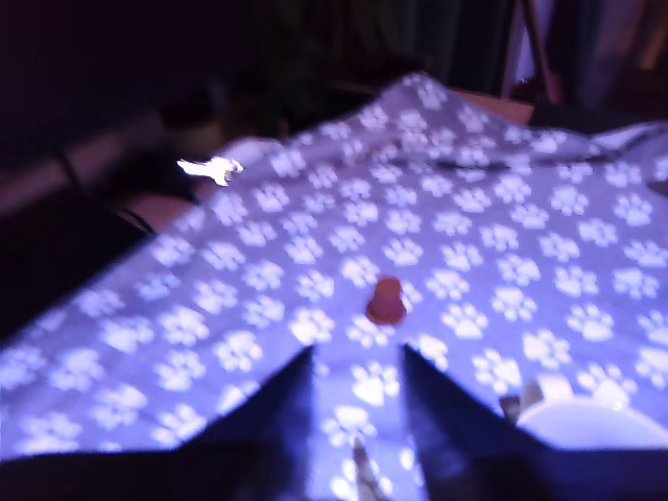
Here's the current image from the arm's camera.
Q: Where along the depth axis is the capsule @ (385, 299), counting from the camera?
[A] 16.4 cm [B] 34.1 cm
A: [B] 34.1 cm
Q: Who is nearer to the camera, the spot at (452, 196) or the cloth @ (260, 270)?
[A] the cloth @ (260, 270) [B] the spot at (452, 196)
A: [A] the cloth @ (260, 270)
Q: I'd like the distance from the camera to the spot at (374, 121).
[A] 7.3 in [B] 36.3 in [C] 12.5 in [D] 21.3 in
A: [D] 21.3 in
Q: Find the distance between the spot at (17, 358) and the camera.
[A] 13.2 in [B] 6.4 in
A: [A] 13.2 in
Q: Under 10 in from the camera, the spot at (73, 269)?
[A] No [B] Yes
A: [A] No
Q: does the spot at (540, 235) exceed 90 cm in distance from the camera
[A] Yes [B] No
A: [B] No
